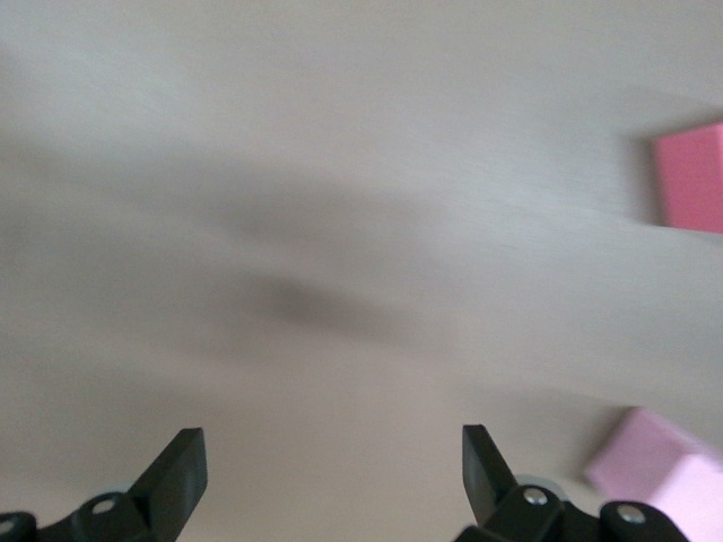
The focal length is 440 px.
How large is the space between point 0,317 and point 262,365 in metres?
0.208

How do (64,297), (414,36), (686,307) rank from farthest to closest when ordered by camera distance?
(64,297) → (686,307) → (414,36)

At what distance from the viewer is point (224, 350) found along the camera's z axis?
1.073 ft

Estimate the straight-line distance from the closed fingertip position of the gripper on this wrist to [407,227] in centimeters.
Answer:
16.9

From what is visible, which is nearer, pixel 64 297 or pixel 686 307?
pixel 686 307

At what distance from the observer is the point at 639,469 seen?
28.7 centimetres

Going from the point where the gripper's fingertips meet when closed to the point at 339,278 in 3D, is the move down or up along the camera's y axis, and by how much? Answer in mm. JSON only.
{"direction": "up", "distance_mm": 56}

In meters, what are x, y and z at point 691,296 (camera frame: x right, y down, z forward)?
(0.223, 0.016, 0.295)

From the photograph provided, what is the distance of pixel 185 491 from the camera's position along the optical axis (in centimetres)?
13.1

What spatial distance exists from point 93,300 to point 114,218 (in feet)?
0.218

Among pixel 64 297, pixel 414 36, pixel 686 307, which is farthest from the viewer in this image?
pixel 64 297

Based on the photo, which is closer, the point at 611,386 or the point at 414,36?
the point at 414,36

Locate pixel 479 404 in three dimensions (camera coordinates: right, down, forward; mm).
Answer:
(85, 97, 321)

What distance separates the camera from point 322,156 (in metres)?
0.296

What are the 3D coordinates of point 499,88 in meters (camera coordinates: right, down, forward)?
(0.087, -0.118, 0.278)

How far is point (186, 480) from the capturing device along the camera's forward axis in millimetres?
133

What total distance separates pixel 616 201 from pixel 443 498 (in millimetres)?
251

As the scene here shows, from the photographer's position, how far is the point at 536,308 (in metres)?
0.305

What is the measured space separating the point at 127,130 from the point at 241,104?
8.4 cm

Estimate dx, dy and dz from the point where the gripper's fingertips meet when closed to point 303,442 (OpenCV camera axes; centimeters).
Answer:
(-3.6, 7.1, 17.2)

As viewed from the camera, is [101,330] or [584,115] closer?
[584,115]

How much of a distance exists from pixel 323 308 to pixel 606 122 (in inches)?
8.82

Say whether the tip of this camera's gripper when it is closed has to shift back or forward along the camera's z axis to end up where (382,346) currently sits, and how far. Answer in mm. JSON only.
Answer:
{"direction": "forward", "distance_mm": 154}

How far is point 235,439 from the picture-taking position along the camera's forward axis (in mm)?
340

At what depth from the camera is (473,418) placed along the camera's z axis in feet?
1.060

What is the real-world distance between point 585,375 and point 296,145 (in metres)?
0.260

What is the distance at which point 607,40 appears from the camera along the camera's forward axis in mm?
268
